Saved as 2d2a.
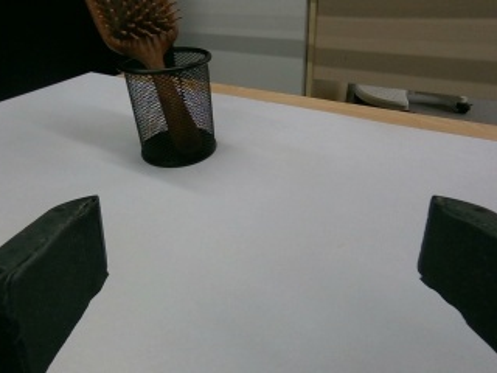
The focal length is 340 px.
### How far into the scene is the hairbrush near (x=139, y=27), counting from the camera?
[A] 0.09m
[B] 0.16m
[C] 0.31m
[C]

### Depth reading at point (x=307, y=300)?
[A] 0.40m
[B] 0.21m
[B]

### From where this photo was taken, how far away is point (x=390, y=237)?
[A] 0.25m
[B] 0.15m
[A]

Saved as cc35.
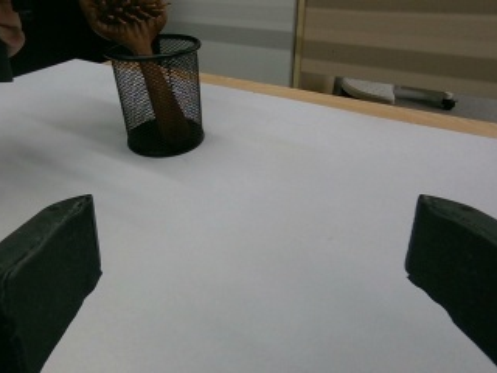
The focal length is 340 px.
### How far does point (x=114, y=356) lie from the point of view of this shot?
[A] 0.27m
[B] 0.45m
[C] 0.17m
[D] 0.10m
[C]

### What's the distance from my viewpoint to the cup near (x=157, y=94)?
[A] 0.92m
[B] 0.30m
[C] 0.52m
[B]

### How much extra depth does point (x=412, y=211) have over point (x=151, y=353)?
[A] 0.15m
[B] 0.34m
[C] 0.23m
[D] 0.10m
[D]

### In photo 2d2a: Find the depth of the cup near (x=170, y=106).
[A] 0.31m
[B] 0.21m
[A]

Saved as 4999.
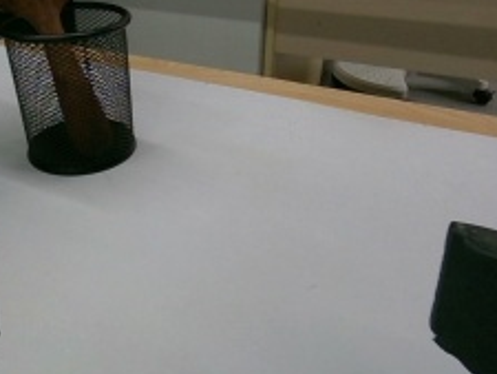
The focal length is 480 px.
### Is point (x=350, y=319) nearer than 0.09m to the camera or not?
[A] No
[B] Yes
[A]

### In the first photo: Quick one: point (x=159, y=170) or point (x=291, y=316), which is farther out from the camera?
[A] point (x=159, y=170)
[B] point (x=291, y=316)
[A]

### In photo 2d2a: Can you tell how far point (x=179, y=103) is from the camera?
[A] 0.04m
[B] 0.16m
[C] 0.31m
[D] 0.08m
[C]

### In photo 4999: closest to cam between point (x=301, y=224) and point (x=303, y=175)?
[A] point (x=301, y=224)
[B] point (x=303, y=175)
[A]

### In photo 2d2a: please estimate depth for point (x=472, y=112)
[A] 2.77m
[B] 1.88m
[B]

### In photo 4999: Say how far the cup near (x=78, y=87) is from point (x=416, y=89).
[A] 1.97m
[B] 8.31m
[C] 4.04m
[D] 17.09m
[A]

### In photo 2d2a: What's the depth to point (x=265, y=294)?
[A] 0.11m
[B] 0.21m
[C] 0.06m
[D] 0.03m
[B]

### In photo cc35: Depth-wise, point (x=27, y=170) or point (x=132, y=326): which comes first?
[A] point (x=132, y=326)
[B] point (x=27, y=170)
[A]

